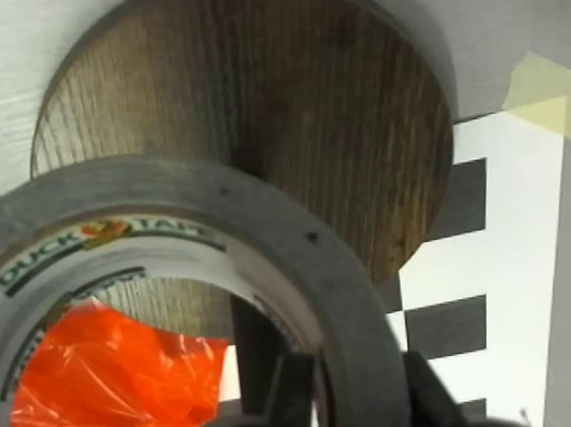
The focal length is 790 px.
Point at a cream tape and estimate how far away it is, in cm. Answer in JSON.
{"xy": [554, 98], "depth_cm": 31.6}
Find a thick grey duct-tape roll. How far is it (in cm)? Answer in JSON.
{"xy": [123, 218], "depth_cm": 16.4}
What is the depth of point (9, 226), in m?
0.163
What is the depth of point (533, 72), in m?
0.308
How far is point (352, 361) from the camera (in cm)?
16.0
